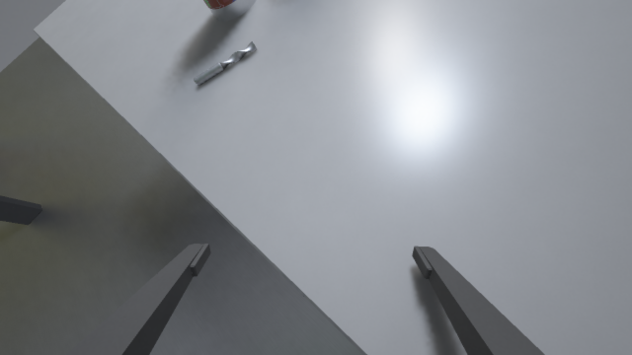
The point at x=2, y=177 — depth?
about 172.9 centimetres
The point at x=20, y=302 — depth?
about 112.2 centimetres
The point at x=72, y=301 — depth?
about 101.9 centimetres
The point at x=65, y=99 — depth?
about 195.7 centimetres
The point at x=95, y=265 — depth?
about 106.3 centimetres
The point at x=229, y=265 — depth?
about 84.9 centimetres
